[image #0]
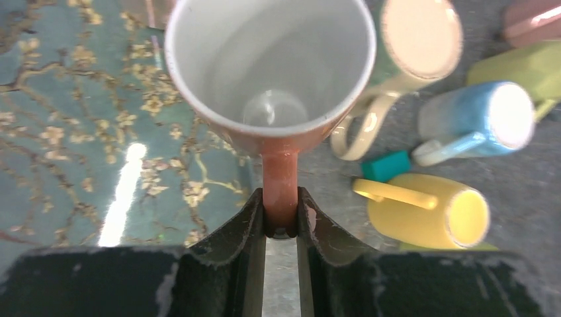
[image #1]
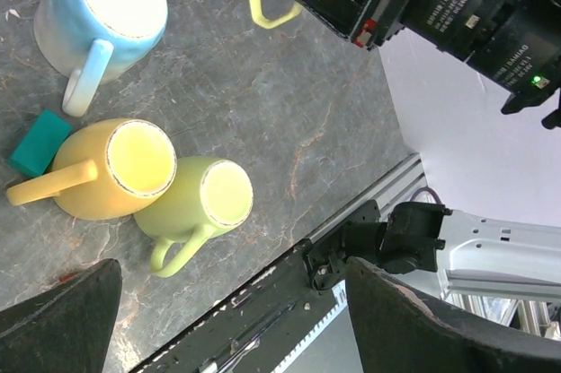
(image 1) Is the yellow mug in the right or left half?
left

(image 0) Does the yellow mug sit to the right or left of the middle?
right

